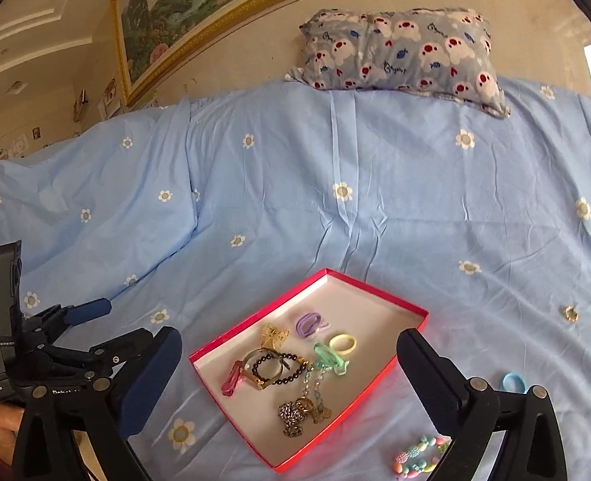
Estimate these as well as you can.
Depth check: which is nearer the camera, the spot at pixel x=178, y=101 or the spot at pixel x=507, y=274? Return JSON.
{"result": "spot at pixel x=507, y=274"}
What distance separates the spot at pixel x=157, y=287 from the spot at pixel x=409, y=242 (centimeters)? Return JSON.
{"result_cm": 63.1}
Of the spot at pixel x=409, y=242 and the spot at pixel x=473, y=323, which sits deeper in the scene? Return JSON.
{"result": "spot at pixel x=409, y=242"}
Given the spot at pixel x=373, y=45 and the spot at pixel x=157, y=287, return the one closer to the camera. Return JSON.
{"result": "spot at pixel x=373, y=45"}
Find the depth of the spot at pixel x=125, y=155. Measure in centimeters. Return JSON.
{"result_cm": 77.6}
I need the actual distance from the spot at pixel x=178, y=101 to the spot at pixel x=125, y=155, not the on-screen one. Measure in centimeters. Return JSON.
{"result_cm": 55.1}
